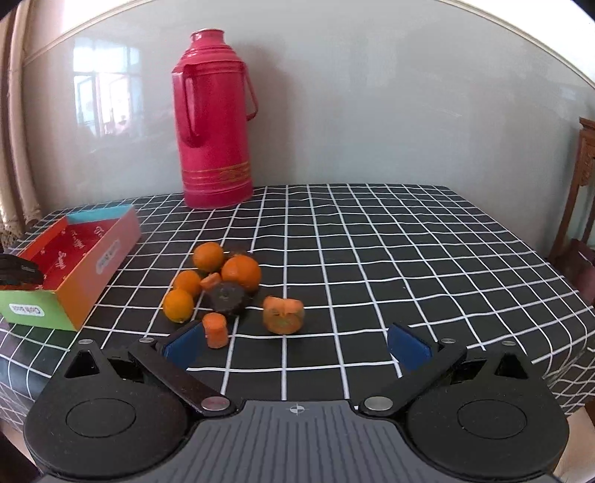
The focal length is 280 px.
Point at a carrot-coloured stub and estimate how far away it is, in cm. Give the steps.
Location: (282, 314)
Edge pixels: (263, 314), (303, 319)
Apparent size = √((303 - 263)² + (319 - 314)²) = 40 px
Actual size ≈ 3.5 cm
Depth = focal length × actual size / apparent size = 280 × 3.5 / 40 = 24.5 cm
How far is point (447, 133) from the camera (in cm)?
57.8
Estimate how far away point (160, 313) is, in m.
0.264
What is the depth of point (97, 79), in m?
0.459
